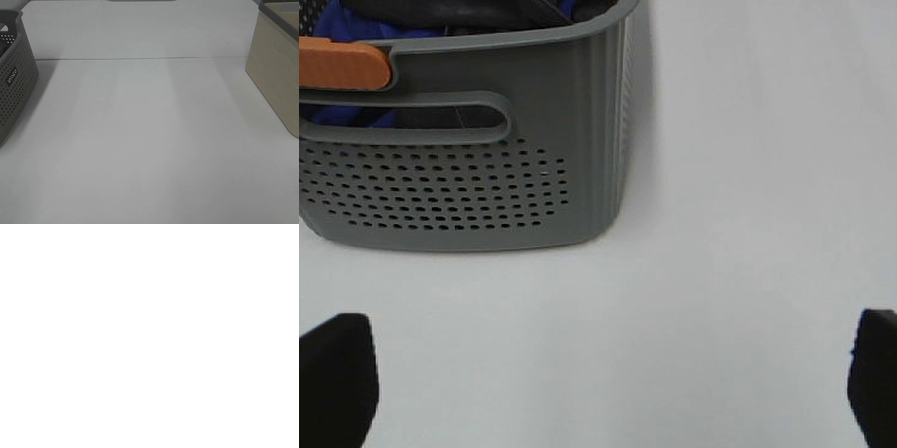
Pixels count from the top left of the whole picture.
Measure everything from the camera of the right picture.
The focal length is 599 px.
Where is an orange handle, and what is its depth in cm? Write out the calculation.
Position in the image: (306, 58)
Edge pixels: (306, 86), (310, 37)
Apparent span = √((310 - 306)² + (86 - 37)²) = 49 px
True span ≈ 2.5 cm
Distance = focal length · true span / apparent span = 599 · 2.5 / 49 = 30.6 cm
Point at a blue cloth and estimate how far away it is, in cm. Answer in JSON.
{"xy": [343, 16], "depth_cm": 46.6}
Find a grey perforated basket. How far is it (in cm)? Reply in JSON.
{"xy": [460, 187], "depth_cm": 36.9}
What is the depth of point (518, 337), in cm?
39.4
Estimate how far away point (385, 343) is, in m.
0.392
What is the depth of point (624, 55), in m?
0.348
